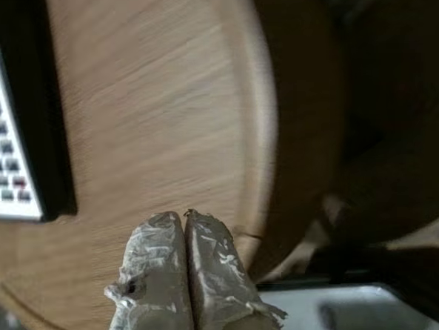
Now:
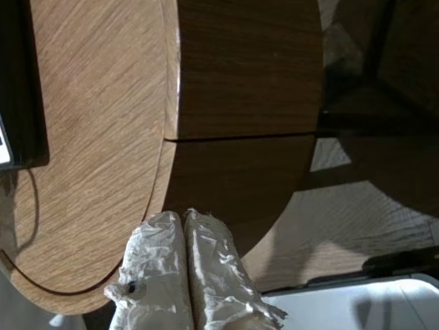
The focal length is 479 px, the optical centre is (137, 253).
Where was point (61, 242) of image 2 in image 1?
[87, 291]
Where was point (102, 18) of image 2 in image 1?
[169, 99]
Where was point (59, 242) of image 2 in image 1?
[85, 291]
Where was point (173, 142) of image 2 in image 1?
[249, 234]
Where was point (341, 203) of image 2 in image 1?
hidden
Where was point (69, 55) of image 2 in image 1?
[117, 121]
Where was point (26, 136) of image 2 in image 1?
[57, 192]
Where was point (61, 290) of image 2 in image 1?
out of view
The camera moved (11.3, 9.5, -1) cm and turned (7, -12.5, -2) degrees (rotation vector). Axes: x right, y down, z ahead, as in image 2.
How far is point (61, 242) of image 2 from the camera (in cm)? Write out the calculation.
Same point in image 1: (87, 291)
Lens distortion: small
Corrected for the turn = (87, 291) rotated by (-7, 12.5, 2) degrees = (190, 351)
Parallax in x = 190 - 61 = 129 px
Pixels from centre = 190 - 137 = 53 px
Depth = (focal length * move right - pixels from centre * move ahead) / parallax = (479 * 11.3 - 53 * (-1)) / 129 = (5412.7 - (-53)) / 129 = 5465.7 / 129 = 42.4 cm
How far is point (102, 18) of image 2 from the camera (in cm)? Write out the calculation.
Same point in image 1: (169, 99)
Lens distortion: small
Corrected for the turn = (169, 99) rotated by (-7, 12.5, 2) degrees = (279, 160)
Parallax in x = 279 - 102 = 177 px
Pixels from centre = 279 - 137 = 142 px
Depth = (focal length * move right - pixels from centre * move ahead) / parallax = (479 * 11.3 - 142 * (-1)) / 177 = (5412.7 - (-142)) / 177 = 5554.7 / 177 = 31.4 cm
